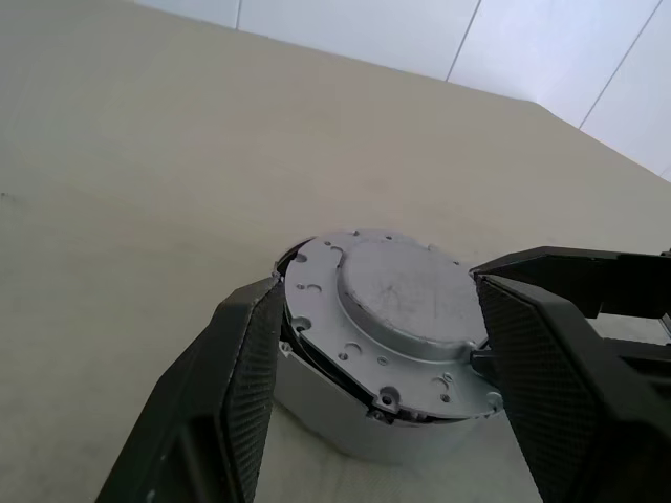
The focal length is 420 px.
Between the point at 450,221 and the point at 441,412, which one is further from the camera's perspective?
the point at 450,221

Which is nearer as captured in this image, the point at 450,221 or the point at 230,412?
the point at 230,412

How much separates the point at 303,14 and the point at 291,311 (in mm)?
615

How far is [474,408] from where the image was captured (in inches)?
4.95

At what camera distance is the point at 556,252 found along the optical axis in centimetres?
16.8

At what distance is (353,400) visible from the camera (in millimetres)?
125

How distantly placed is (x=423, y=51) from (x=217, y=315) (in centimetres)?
75.8

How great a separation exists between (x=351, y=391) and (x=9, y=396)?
10.7 centimetres

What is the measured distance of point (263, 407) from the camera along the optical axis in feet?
0.263

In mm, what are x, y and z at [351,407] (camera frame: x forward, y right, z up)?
(127, 5, -47)

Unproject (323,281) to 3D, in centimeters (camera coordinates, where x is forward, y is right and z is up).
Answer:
(15.2, -0.5, -1.0)

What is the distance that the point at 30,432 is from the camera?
12.1 centimetres

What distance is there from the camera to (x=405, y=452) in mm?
139

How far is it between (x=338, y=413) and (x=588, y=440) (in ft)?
0.279

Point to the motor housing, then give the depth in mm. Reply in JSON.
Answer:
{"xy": [346, 403], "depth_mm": 127}

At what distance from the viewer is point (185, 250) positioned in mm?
198

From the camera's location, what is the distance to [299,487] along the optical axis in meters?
0.131

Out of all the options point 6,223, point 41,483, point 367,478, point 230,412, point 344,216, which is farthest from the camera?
point 344,216
